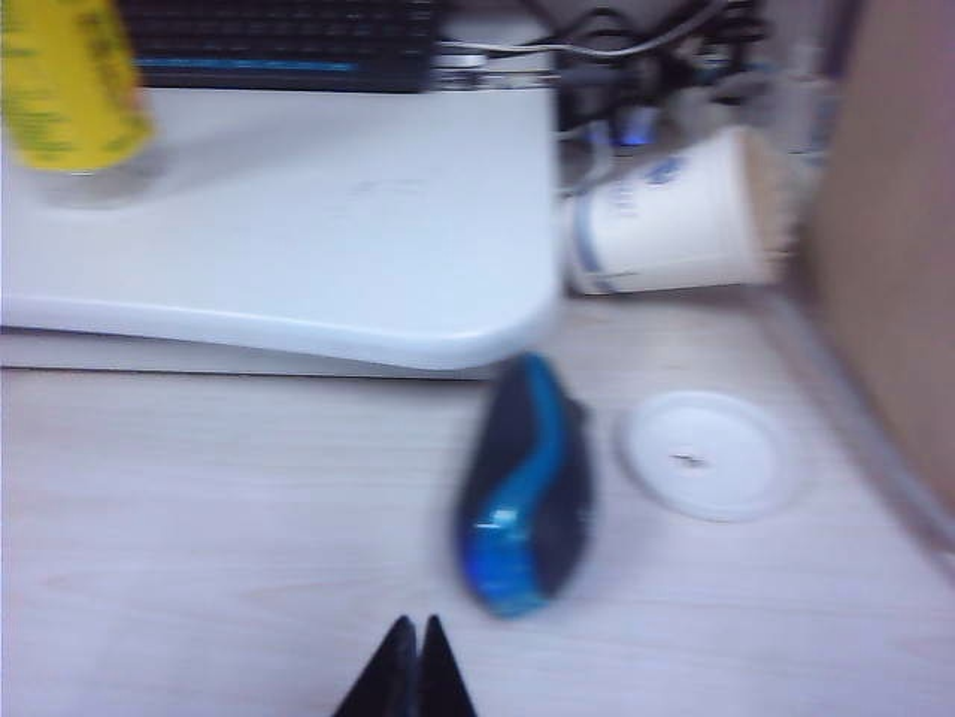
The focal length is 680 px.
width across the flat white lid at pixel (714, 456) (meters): 0.070
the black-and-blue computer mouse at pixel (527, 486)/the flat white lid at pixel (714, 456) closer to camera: black-and-blue computer mouse
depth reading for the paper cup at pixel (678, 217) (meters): 0.308
